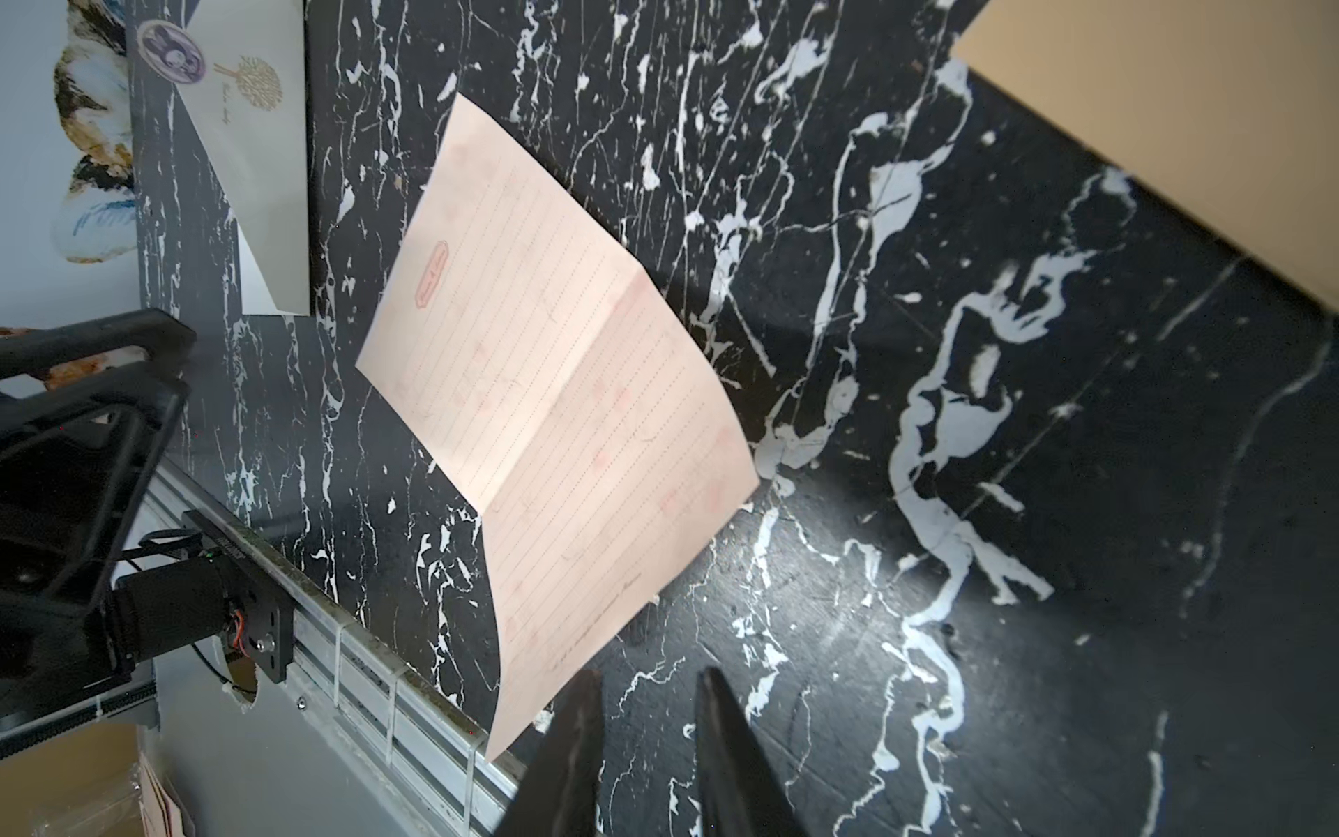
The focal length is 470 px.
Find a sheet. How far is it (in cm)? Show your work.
Position in the image: (532, 358)
Edges: (453, 109), (624, 624)
Apparent size = sqrt((624 - 453)^2 + (624 - 109)^2) = 543 px
True size: about 22.9 cm
Depth = focal length * true size / apparent size = 470 * 22.9 / 543 = 19.8 cm
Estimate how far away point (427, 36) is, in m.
0.224
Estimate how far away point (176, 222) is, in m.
0.417
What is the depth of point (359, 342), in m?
0.279
